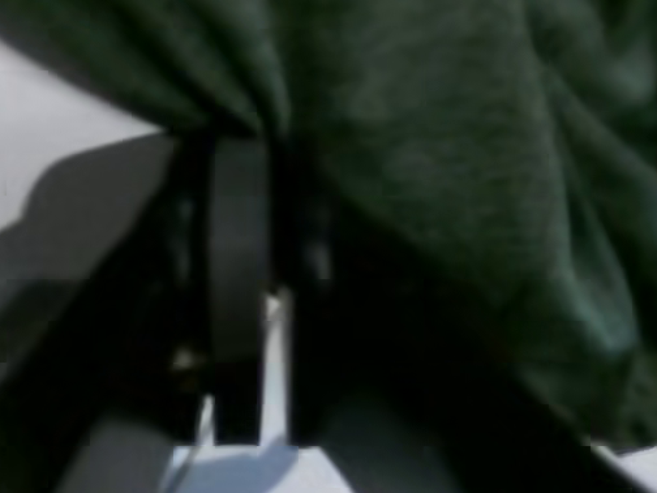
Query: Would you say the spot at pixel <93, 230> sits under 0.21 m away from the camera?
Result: Yes
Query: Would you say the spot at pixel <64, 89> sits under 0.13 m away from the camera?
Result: Yes
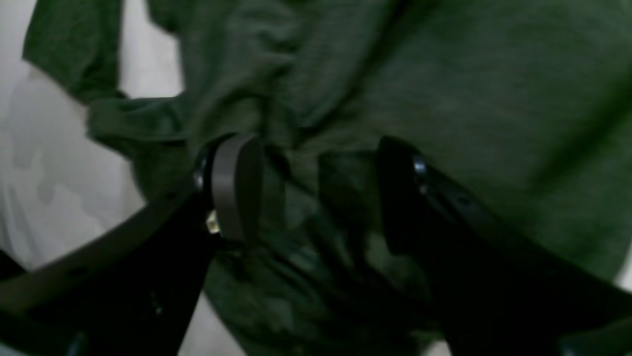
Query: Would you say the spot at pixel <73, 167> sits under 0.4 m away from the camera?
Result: Yes
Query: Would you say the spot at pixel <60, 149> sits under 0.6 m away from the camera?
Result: Yes
